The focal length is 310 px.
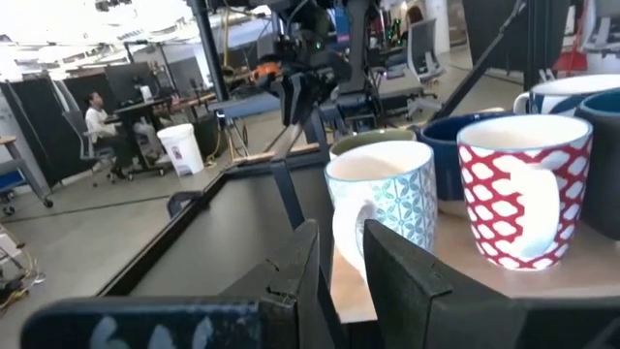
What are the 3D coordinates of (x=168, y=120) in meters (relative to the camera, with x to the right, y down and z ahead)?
(-2.132, -0.833, 4.606)

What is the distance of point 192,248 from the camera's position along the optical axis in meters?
0.529

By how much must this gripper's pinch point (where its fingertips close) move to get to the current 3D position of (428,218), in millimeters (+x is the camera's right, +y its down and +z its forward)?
(77, 12, 125)

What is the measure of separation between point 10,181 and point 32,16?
249.4 centimetres

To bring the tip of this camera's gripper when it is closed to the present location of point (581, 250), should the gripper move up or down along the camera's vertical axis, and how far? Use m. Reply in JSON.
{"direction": "down", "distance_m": 0.038}

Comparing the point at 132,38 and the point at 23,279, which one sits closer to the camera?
the point at 23,279

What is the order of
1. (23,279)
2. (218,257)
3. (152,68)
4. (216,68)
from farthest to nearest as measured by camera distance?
(152,68) > (23,279) > (216,68) > (218,257)

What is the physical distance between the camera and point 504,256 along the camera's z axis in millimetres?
238

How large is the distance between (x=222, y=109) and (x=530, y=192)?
114.7 centimetres

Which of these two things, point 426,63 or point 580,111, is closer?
point 580,111

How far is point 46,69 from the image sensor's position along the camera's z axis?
4.622 m

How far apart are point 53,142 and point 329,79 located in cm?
501.9

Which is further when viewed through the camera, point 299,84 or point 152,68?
point 152,68

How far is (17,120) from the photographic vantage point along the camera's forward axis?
384.7 cm

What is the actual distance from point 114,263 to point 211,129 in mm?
2207

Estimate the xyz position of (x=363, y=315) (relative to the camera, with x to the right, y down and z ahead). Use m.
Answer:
(0.040, 0.108, 0.245)

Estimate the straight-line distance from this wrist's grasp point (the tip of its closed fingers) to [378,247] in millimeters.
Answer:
26

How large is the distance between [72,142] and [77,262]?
259.3cm

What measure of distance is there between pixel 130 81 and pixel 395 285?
5.156 m

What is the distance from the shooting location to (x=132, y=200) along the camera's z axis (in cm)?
358.2

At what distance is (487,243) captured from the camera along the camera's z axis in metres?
0.247

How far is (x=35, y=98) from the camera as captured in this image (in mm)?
4010

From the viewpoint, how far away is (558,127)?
0.233 m

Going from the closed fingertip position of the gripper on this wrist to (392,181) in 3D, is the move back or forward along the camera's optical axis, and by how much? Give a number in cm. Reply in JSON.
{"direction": "forward", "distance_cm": 10.3}

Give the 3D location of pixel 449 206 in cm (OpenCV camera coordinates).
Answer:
(14.5, 3.2, 33.3)

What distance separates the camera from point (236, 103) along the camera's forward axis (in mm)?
1181

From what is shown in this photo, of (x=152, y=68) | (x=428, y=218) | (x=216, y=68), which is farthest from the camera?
(x=152, y=68)
